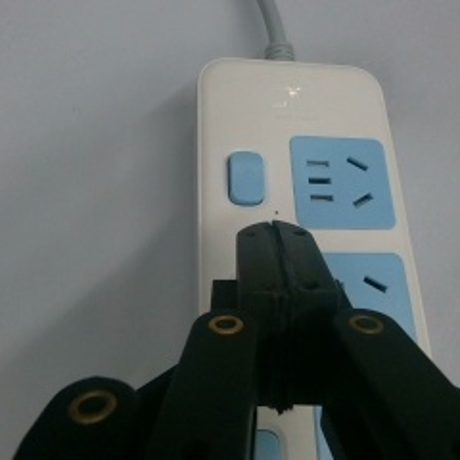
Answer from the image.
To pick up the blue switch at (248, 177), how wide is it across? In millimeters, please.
around 11 millimeters

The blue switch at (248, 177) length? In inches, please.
around 0.7 inches

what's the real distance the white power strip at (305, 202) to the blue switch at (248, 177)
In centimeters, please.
around 2.1 centimeters

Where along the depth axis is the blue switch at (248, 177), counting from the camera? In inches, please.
around 5.4 inches

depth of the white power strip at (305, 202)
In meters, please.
around 0.137 meters

